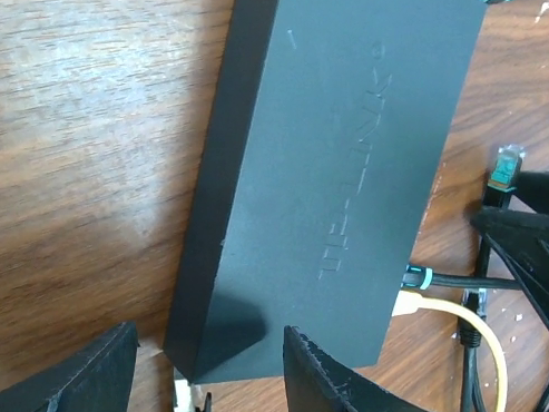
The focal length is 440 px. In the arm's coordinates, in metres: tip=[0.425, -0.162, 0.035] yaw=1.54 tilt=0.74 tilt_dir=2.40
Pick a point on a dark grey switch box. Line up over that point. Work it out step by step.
Dark grey switch box: at (340, 85)
Where the gripper would land: (208, 332)
Offset right in the picture ≈ 0.048 m
Offset up in the picture ≈ 0.081 m
Picture right, in the arm's axes = (cos(yaw), sin(yaw)) = (cos(1.54), sin(1.54)) = (0.031, 1.000)
Picture up, in the arm's axes = (-sin(yaw), cos(yaw)) = (-1.000, 0.031)
Move = offset right × picture right + offset up × picture up = 0.048 × (0.031, 1.000) + 0.081 × (-1.000, 0.031) = (-0.080, 0.051) m
New position = tip + move = (0.425, -0.162) + (-0.080, 0.051) = (0.345, -0.111) m
Length of the move = √((-0.080)² + 0.051²) = 0.095 m
Lined up before the move (within 0.02 m)? 0.095 ≥ 0.02, so no
